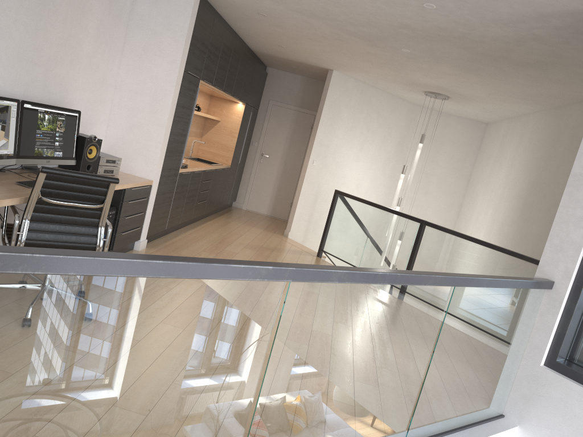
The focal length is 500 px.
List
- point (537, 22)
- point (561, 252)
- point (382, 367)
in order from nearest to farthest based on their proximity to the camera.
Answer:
point (382, 367)
point (561, 252)
point (537, 22)

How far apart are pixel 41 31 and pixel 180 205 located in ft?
9.42

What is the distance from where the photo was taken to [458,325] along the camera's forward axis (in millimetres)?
2470

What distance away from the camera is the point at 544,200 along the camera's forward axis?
18.7ft

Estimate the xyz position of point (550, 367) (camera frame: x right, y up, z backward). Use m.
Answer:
(1.53, -0.88, -2.99)

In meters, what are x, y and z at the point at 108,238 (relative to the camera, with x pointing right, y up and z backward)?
(-1.21, -0.13, -3.34)

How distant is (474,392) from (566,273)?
0.88 metres

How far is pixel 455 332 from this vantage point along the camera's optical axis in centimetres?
247

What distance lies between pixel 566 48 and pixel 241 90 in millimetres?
4887

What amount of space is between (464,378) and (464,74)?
156 inches

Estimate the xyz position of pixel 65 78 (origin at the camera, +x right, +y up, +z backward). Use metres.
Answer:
(-1.88, 1.16, -4.19)

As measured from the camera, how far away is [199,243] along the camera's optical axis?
245 inches

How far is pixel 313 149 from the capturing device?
7910 mm

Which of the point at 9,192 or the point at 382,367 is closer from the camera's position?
the point at 382,367

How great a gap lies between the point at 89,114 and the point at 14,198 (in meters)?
1.95

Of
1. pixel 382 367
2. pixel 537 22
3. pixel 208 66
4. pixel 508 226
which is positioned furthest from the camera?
pixel 508 226

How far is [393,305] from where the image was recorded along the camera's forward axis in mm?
2088

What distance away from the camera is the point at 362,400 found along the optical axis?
84.5 inches

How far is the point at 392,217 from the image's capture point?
20.8 feet

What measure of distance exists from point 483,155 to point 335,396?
25.2 feet

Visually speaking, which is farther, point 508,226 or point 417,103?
point 417,103

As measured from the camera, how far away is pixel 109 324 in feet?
4.37

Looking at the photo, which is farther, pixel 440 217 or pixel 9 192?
pixel 440 217
